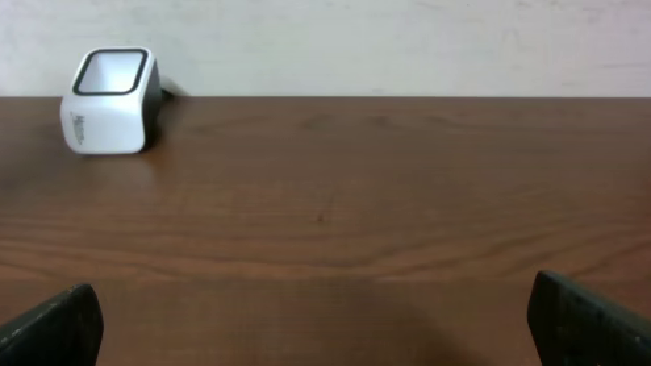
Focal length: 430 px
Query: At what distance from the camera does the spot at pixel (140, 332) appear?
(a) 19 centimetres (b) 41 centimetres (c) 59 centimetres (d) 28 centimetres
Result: d
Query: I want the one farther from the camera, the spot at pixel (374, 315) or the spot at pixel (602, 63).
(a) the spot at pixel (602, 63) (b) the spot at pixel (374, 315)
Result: a
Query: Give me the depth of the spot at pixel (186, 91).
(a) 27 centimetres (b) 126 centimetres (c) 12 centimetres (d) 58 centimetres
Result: d
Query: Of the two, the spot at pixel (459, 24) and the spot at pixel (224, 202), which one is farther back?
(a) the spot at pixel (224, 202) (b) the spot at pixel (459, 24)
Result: b
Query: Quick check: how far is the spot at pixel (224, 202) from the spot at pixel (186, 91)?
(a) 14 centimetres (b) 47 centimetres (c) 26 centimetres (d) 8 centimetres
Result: c
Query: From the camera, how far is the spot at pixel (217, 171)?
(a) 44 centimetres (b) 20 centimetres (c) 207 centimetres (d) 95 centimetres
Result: a
